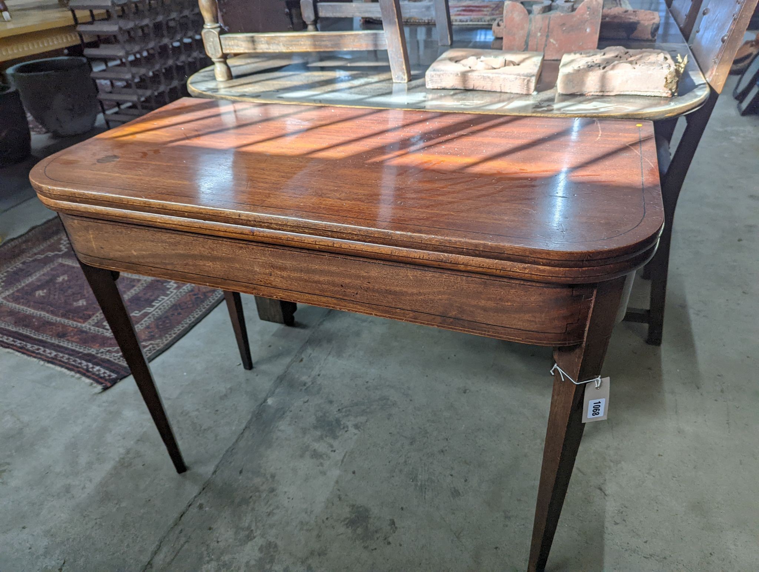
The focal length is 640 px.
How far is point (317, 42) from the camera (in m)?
1.58
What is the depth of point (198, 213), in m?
0.94
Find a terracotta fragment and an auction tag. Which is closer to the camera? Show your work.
Terracotta fragment: pixel (617, 73), depth: about 134.0 cm
Auction tag: pixel (596, 402), depth: about 97.1 cm
Depths: 97.1 < 134.0
Closer: auction tag
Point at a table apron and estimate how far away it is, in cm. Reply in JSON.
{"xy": [341, 282], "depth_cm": 94.1}
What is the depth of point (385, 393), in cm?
170.4
